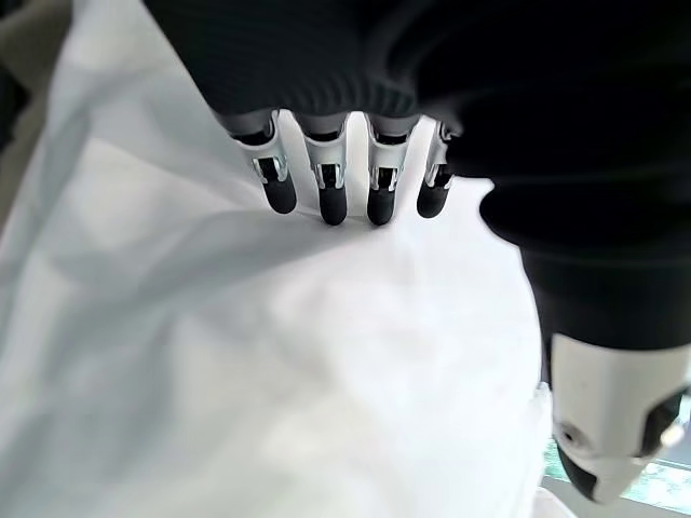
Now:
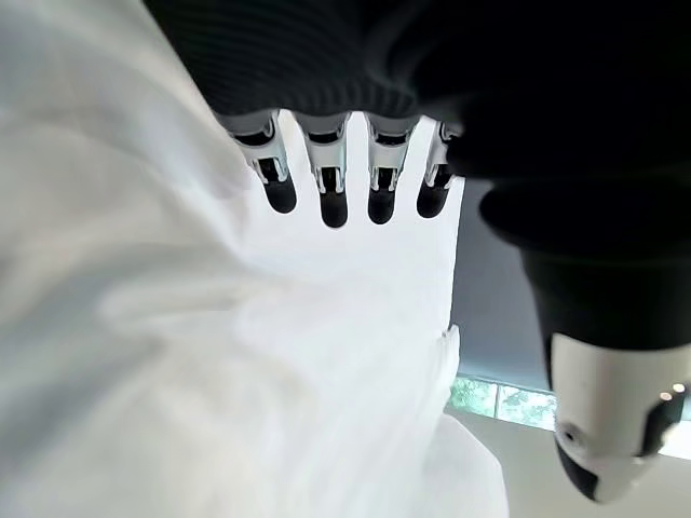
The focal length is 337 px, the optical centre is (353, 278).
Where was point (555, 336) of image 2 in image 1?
on the gripper
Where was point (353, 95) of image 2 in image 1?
on the gripper
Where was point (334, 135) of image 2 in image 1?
on the gripper
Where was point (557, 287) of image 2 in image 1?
on the gripper
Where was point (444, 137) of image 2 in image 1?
on the gripper
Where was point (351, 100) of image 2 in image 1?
on the gripper
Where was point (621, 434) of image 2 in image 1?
on the gripper
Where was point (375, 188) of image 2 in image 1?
on the gripper
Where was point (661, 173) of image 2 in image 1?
on the gripper
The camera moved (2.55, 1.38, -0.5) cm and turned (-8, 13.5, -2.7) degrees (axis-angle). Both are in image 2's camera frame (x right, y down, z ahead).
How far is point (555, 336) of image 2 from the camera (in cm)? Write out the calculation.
Match in image 1: it moves with the camera, so can't triangulate
Depth ≈ 6.8 cm
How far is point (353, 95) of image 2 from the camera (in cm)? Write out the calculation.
Match in image 1: it moves with the camera, so can't triangulate
Depth ≈ 7.7 cm
